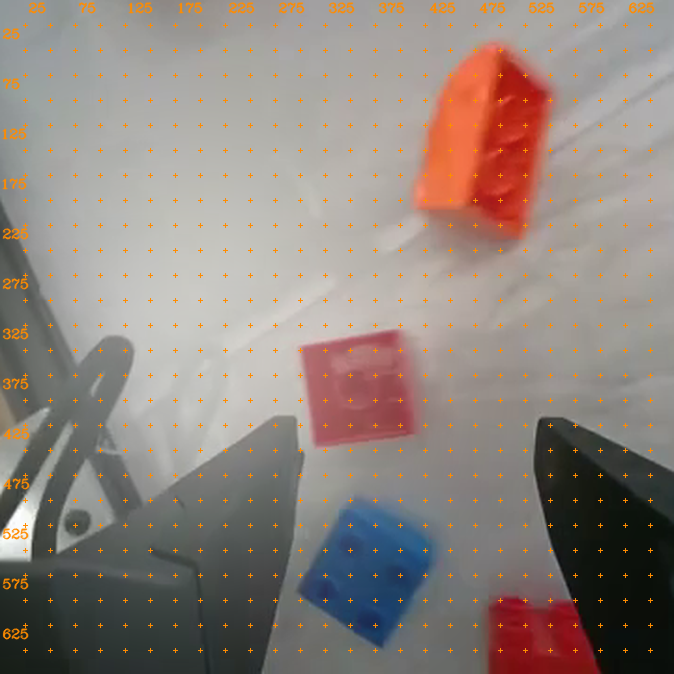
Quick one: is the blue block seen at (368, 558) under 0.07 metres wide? yes
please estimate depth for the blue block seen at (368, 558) ~0.183 metres
